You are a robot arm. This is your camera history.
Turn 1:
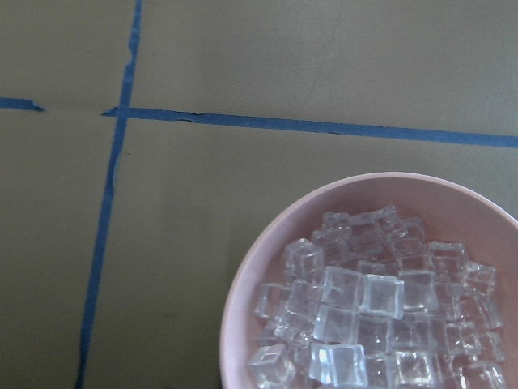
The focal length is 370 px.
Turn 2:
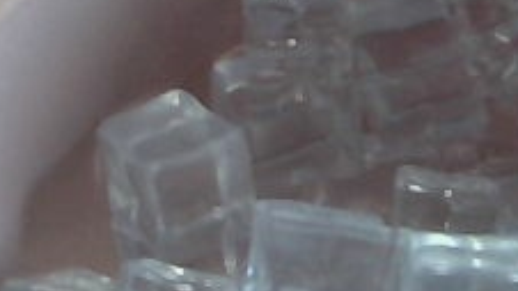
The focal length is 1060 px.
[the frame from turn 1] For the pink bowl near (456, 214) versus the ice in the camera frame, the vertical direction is up.
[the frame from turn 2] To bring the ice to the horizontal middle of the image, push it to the right.
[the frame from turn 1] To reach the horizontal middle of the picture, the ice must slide left.
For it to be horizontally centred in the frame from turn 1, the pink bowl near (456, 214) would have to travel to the left.
